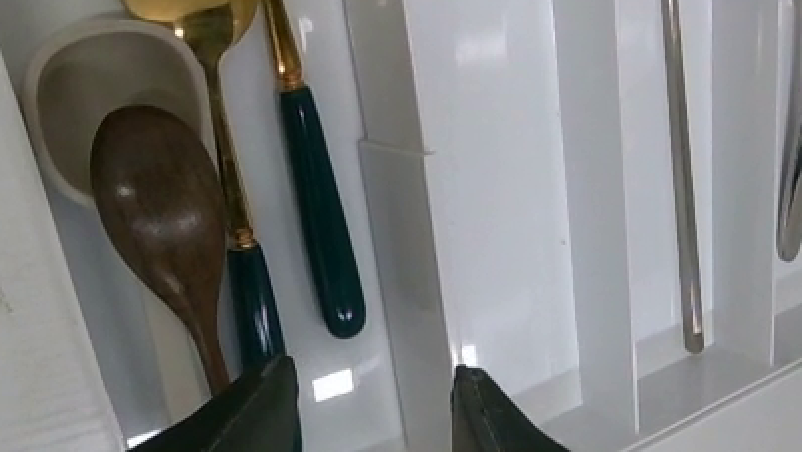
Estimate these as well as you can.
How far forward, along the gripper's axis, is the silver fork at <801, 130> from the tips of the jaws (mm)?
about 198 millimeters
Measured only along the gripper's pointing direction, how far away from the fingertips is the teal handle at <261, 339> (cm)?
about 6.2 centimeters
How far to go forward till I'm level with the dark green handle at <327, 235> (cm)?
about 9.1 centimeters
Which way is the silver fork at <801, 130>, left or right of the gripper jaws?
right
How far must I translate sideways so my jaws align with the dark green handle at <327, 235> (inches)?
left: 0.7 inches
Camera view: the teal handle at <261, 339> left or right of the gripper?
left
